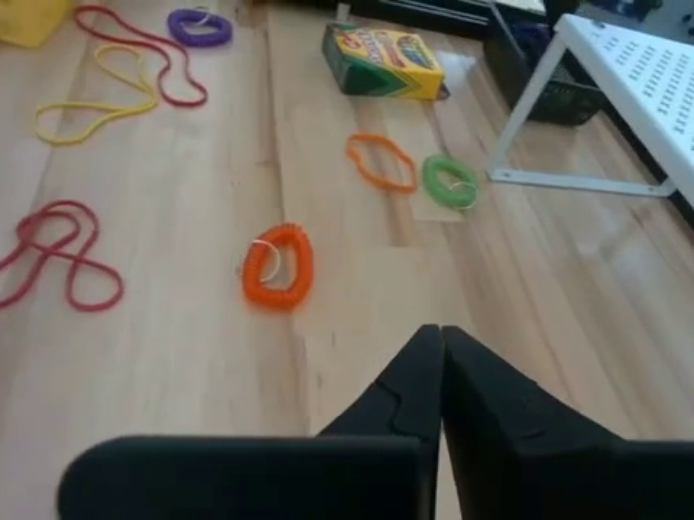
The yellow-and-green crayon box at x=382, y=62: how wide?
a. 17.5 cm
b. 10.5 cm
b
